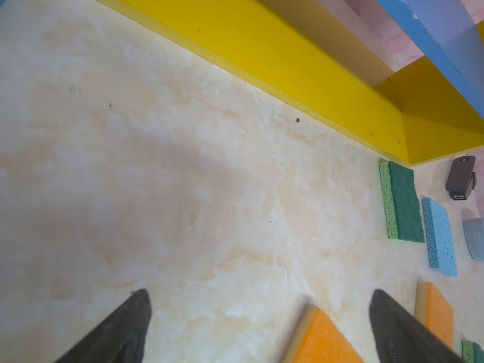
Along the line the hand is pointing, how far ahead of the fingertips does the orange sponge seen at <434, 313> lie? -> about 14.4 cm
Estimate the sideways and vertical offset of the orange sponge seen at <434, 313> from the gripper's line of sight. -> right by 25.8 cm; down by 22.9 cm
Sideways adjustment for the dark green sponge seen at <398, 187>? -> right by 22.6 cm
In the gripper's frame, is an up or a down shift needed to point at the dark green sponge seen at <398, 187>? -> down
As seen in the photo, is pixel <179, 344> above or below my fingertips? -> below
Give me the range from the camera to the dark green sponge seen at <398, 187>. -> about 35.9 cm
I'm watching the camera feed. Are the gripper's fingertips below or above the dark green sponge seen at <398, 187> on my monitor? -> below
